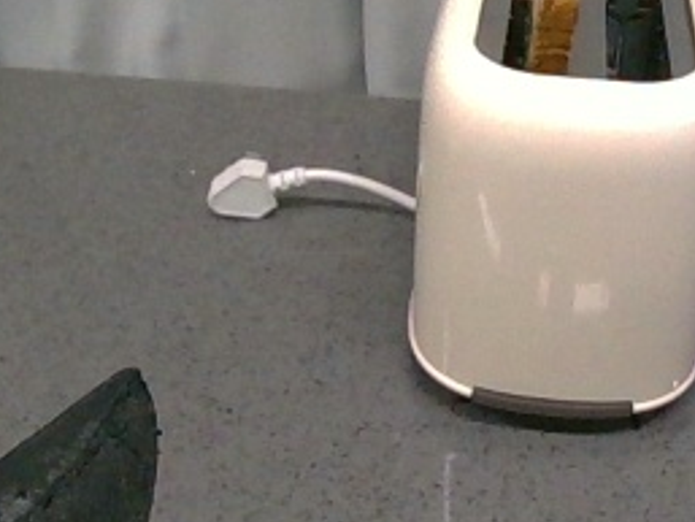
Camera-to-surface at (242, 255) range? Answer: 59.5 cm
Depth comparison between the surface at (242, 112) and the surface at (277, 271): which is farther? Answer: the surface at (242, 112)
Pick the farther one: the surface at (312, 271) or the surface at (647, 66). Answer: the surface at (312, 271)
How far does the surface at (350, 255) lie from the point of view of this shot? Answer: 59.0 cm
In this picture, how far from the camera is the surface at (177, 331)? Answer: 54.7 cm
Based on this photo, what's the distance between the surface at (647, 66) and the surface at (312, 271)? Answer: 21.3 cm
Kindly provide the distance between the surface at (242, 112) and the surface at (242, 255). Answer: 16.1 cm
